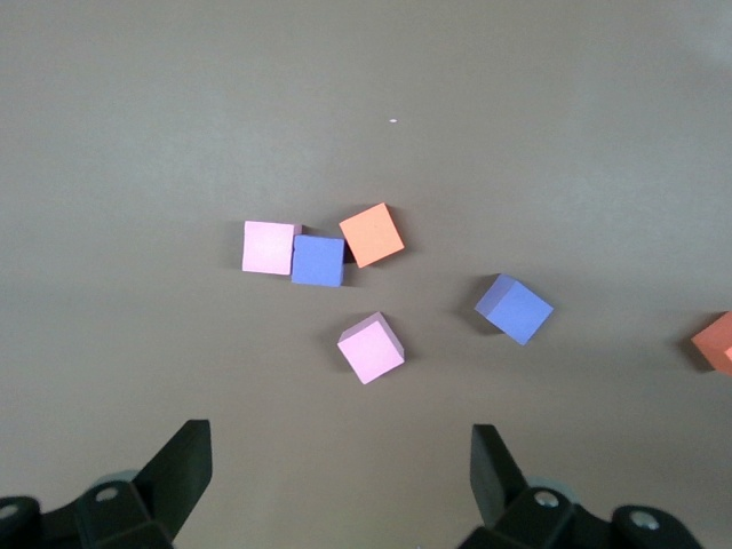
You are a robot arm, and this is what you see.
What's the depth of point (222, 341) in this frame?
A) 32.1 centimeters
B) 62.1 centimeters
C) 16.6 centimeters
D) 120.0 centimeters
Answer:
B)
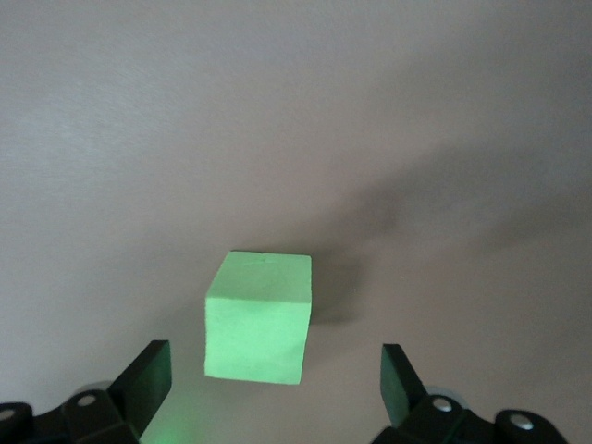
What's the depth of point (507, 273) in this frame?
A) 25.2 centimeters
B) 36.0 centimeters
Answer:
A)
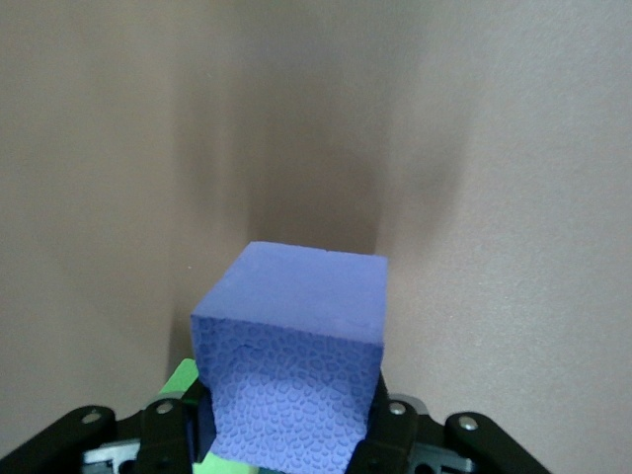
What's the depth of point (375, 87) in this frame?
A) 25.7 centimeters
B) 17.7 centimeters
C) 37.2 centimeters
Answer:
B)
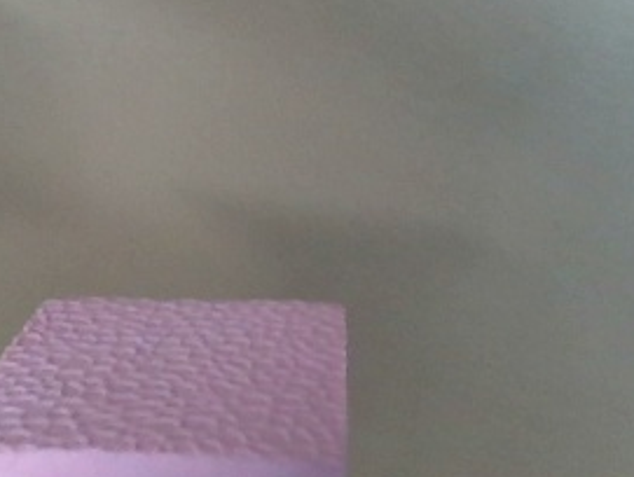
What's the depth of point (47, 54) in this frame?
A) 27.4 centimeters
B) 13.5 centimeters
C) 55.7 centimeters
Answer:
A)
